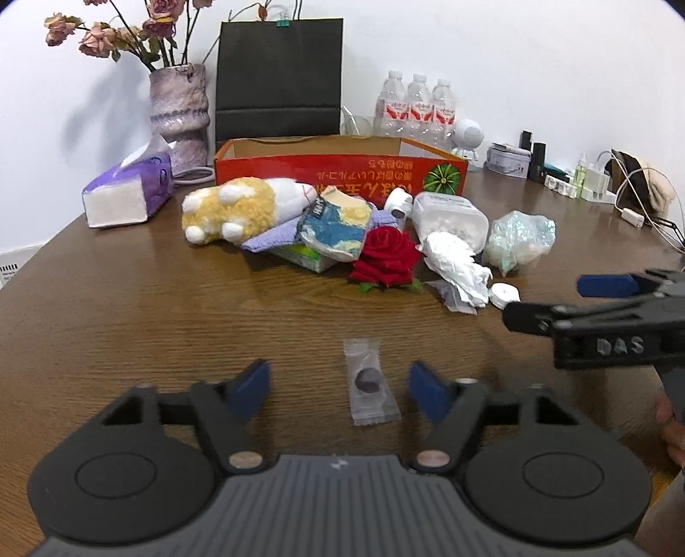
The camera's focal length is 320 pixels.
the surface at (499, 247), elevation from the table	3 cm
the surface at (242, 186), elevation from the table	6 cm
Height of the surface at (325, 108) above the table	12 cm
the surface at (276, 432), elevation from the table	0 cm
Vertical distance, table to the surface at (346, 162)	6 cm
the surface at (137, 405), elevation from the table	6 cm
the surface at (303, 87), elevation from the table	17 cm
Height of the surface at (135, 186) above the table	5 cm
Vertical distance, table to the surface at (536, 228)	5 cm
